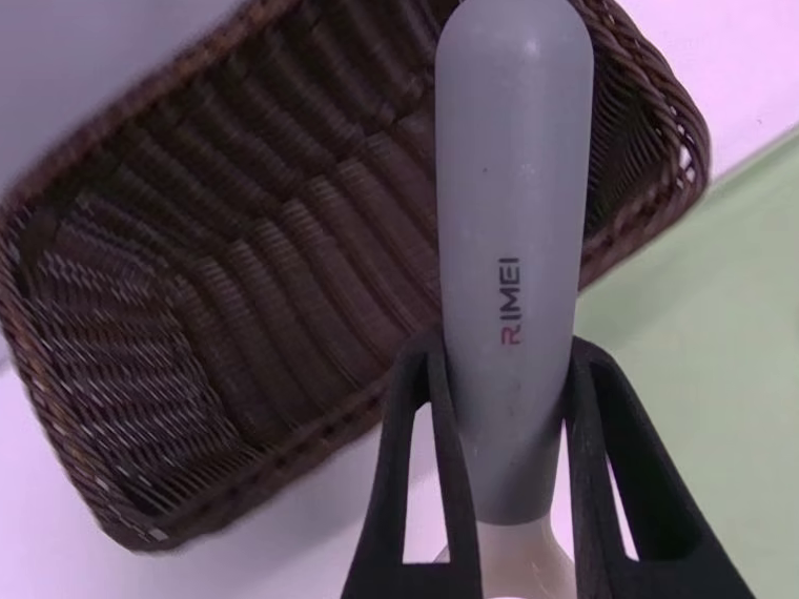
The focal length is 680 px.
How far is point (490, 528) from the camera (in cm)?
15.7
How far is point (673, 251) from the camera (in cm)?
35.0
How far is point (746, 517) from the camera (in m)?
0.32
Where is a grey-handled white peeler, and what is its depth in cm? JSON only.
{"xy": [515, 46], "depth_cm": 11.1}
